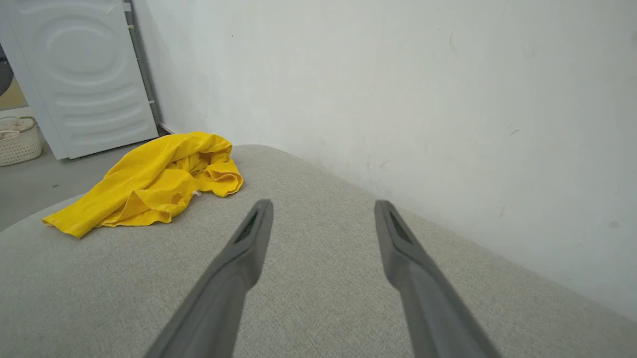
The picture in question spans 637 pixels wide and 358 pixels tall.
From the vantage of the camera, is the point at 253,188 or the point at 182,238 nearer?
the point at 182,238

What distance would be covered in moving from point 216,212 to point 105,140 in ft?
4.541

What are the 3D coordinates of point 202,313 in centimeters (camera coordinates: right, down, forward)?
(-2.7, 3.2, 6.3)

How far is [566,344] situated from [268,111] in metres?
0.756

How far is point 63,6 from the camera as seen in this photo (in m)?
1.026

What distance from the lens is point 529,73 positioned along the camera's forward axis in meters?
0.329

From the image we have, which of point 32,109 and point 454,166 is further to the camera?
point 32,109

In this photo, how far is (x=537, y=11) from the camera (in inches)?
11.85

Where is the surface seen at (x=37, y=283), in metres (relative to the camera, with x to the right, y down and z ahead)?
(-0.296, 0.111, 0.274)

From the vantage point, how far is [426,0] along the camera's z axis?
38.5 centimetres

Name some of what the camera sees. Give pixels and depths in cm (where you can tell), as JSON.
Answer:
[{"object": "plain white wall", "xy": [413, 77], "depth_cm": 44.3}, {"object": "pale perforated plastic basket", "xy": [11, 141]}, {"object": "white ribbed metal appliance cabinet", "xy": [82, 71], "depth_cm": 116.4}, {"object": "grey fabric-upholstered cushion", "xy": [326, 304], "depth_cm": 24.5}]

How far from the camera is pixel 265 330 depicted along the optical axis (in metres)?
0.223

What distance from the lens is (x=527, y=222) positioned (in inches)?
15.55

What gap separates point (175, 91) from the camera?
1.289 m

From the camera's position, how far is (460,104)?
0.405 m

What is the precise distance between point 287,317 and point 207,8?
927 mm

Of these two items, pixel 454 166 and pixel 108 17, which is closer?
pixel 454 166

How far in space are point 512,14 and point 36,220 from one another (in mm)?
703
